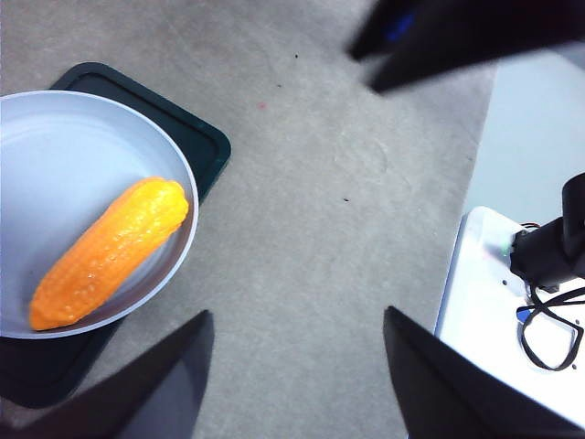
* **the white box @ (512,312) depth estimate:** 43.3 centimeters
* **the corn @ (111,251) depth estimate:** 29.6 centimeters
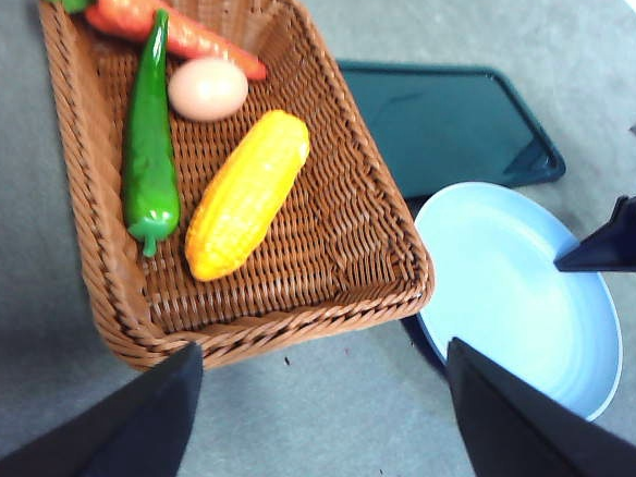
* **the brown wicker basket @ (372,268) depth estimate:** 33.8 centimeters
* **the flat black tray @ (438,115) depth estimate:** 51.4 centimeters
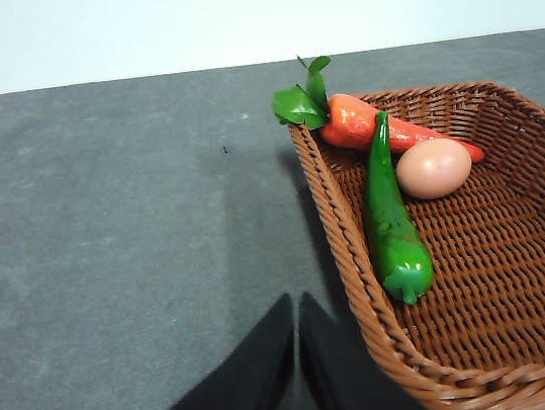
* **the green pepper @ (392,226) depth estimate:** 27.9 centimeters
* **the spot at pixel (351,90) depth estimate:** 59.3 centimeters
